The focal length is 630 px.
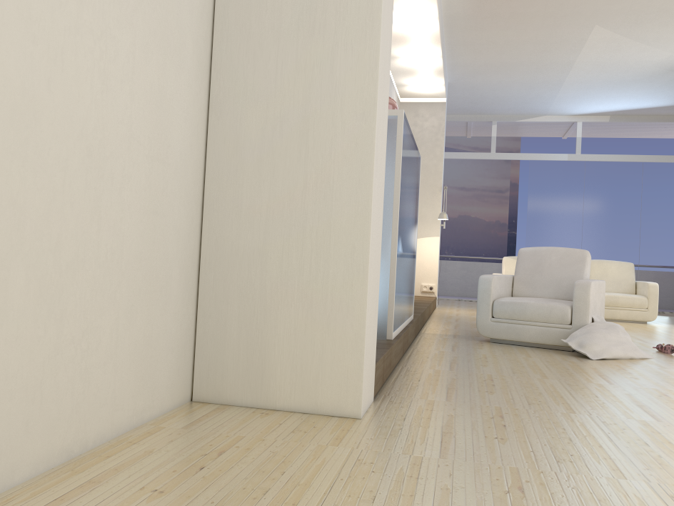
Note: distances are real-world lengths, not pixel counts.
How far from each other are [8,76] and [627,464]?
2160 millimetres

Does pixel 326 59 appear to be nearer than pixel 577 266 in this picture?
Yes

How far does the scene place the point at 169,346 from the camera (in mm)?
2431

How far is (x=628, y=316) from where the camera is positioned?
28.5ft

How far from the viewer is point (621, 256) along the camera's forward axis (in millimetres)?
11694

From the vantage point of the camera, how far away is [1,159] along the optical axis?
150 centimetres

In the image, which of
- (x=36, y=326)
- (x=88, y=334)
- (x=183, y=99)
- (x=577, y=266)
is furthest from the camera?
(x=577, y=266)

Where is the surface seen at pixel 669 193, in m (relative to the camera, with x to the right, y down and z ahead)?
(6.03, -1.08, 11.56)

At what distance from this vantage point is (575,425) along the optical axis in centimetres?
260

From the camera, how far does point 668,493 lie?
184cm

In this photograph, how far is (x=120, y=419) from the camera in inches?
82.6

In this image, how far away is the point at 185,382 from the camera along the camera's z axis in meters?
2.60

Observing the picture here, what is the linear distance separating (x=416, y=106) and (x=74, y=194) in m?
8.60

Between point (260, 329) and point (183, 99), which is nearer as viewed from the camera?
point (183, 99)

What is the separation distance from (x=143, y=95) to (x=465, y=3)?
5.83m

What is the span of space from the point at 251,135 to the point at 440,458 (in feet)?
4.78

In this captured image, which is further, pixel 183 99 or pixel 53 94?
pixel 183 99

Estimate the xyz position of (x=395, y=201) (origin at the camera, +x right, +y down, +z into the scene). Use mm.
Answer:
(352, -313, 3832)

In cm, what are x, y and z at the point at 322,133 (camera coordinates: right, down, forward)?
(-6, -49, 256)

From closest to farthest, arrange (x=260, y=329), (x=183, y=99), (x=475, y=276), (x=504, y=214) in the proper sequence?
(x=183, y=99) < (x=260, y=329) < (x=475, y=276) < (x=504, y=214)

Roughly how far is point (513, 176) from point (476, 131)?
22.4 ft

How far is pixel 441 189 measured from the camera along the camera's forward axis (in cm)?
978

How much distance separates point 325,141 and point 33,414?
1.47 meters
